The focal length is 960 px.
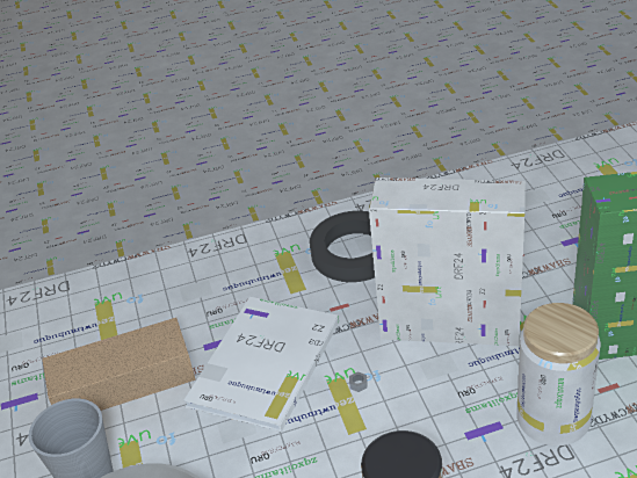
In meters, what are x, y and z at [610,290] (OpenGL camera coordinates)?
(0.310, -0.055, -1.007)

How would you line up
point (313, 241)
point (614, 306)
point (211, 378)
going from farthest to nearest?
point (313, 241), point (211, 378), point (614, 306)

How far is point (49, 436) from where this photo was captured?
0.990 m

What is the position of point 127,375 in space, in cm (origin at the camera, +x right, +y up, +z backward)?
(-21.2, -15.1, -108.1)

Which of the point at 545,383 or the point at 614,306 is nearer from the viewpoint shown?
the point at 545,383

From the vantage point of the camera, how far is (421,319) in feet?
3.622

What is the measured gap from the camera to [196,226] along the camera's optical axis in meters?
2.569

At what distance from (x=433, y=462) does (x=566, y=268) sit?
42.5 centimetres

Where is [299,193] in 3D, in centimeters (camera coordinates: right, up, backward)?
(-5.1, 12.5, -263.5)

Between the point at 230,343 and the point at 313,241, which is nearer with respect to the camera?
the point at 230,343

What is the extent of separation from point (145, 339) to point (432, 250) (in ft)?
1.138

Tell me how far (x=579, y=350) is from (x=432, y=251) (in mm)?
203

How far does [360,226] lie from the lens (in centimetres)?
128.2

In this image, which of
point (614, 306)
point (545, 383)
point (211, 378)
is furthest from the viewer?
point (211, 378)

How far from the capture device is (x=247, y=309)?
46.65 inches

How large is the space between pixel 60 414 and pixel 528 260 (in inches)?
23.36

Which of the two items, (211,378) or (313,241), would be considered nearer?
(211,378)

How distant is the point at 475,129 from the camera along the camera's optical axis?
9.130ft

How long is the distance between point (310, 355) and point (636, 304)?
14.57 inches

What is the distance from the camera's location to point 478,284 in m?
1.053

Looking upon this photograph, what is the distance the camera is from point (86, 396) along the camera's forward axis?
1.080m

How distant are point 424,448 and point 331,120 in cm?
209.3

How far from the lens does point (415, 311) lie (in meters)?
1.097
